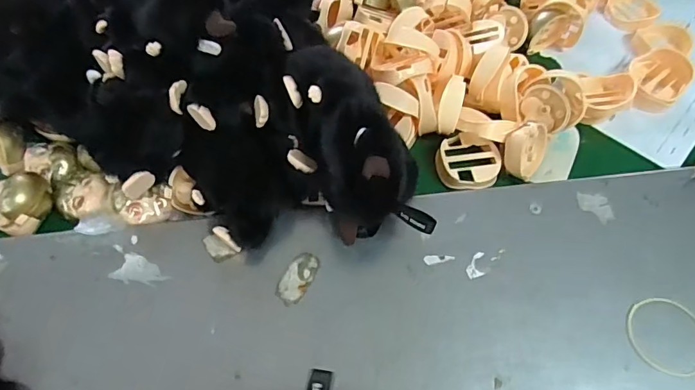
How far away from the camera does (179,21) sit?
343mm

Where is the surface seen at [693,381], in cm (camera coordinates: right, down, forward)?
(23.6, 12.7, 32.1)

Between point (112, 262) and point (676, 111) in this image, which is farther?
point (676, 111)

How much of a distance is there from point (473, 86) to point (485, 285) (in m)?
0.194

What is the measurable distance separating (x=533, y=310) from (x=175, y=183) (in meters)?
0.308

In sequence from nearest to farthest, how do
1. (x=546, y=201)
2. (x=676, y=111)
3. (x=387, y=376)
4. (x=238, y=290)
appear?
(x=387, y=376) < (x=238, y=290) < (x=546, y=201) < (x=676, y=111)

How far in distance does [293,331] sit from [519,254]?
7.25 inches

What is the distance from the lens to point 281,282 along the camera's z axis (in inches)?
14.13

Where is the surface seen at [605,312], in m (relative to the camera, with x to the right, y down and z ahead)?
(0.189, 0.086, 0.345)

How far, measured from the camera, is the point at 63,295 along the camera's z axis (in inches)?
13.87

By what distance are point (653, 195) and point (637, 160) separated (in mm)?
63

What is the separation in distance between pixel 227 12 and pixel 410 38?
171 mm

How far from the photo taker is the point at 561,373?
1.068 ft

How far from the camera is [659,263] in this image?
362 mm

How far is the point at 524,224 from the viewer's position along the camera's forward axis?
383 millimetres

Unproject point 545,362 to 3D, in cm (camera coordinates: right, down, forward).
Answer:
(13.8, 11.7, 32.9)

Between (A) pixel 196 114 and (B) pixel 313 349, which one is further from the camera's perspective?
(A) pixel 196 114

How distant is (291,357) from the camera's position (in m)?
0.330

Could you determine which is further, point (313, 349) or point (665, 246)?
point (665, 246)

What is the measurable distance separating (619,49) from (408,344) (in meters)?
0.414

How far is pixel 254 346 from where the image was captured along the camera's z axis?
1.101ft

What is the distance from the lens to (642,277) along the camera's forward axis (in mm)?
358

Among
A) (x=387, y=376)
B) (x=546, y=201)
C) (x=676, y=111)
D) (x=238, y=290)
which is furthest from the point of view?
(x=676, y=111)
